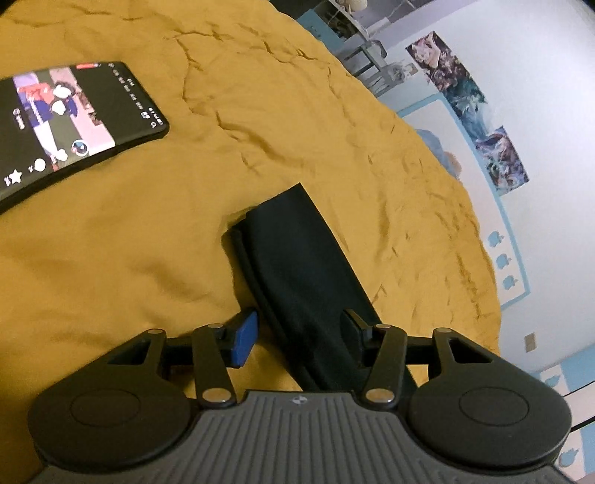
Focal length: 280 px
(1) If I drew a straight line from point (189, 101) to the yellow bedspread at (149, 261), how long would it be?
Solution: About 13.1 cm, straight-line.
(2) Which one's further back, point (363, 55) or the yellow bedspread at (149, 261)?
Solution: Point (363, 55), it's more distant.
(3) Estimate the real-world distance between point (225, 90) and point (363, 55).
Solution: Best guess: 170.9 cm.
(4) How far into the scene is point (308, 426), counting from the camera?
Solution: It's 5.3 cm away.
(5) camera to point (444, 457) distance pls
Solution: Estimated at 4.0 cm.
